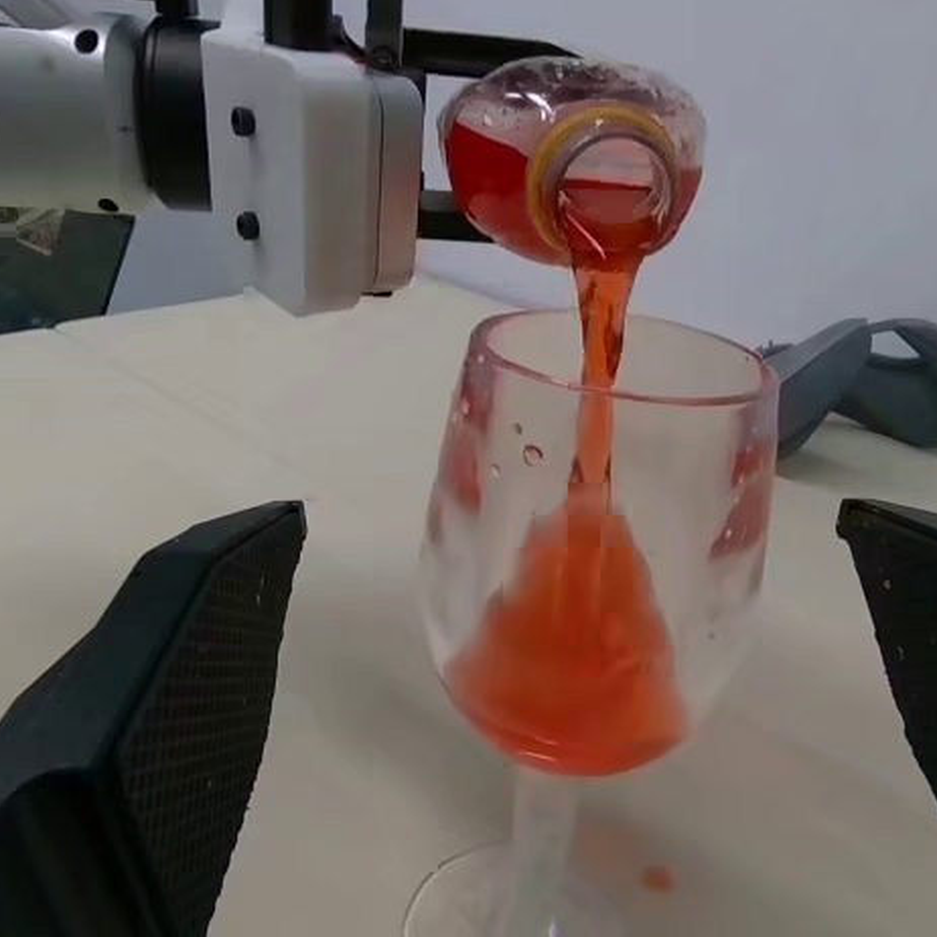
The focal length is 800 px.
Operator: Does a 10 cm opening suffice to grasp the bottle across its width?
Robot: yes
